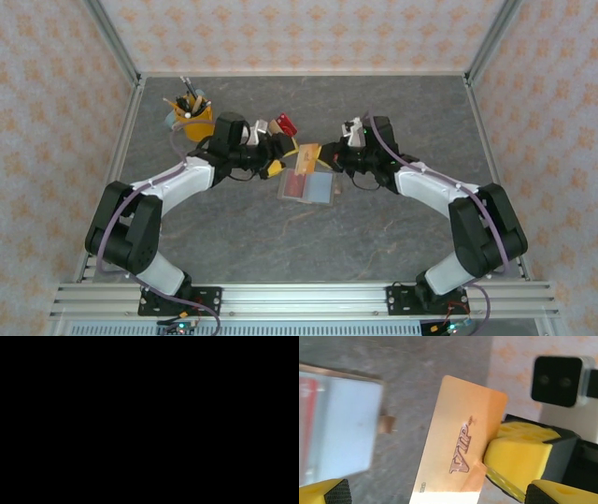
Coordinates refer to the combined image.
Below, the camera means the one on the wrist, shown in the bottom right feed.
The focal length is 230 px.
Is the holder at (345,422) on the gripper's line, within 50 millimeters? (Y/N) Answer: N
What's the horizontal offset of the gold VIP card at (455,457) from the tool tip in this view? Answer: Right 9 millimeters
Project the fingertip-to-holder at (345,422) vector onto the approach axis: how long is it? Answer: 113 millimeters
